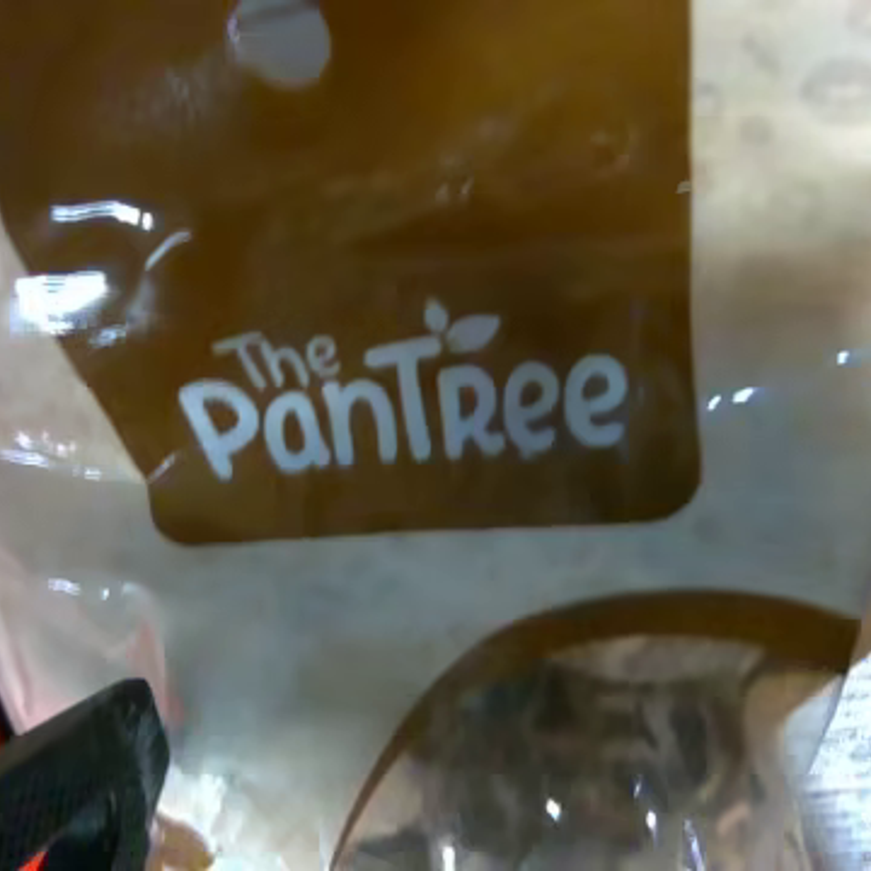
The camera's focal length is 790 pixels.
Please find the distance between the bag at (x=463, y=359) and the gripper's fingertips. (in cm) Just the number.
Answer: 4.5
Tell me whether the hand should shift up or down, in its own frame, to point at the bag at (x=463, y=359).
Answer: up
